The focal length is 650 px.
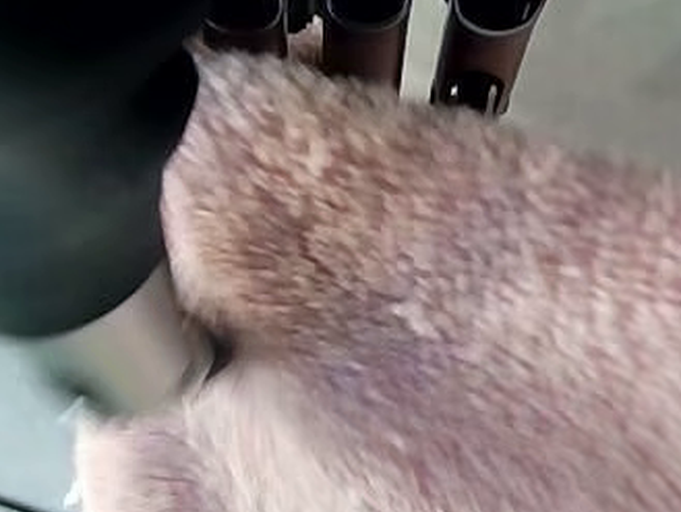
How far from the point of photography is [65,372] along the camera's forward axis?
92mm

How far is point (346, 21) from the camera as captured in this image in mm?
125

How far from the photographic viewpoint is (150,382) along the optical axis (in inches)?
4.17

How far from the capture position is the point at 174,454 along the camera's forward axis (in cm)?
13.0

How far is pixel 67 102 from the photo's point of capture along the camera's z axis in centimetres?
5.5

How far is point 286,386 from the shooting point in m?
0.128

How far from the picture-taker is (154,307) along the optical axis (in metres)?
0.096

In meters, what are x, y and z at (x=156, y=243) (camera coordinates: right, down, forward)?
(-0.025, -0.002, 0.089)

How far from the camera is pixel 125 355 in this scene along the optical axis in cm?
9.6

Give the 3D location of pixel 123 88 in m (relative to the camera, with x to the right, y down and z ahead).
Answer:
(-0.020, -0.015, 0.060)

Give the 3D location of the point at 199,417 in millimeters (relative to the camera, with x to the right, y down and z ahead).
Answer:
(-29, 33, 130)

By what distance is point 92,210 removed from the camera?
0.067 m
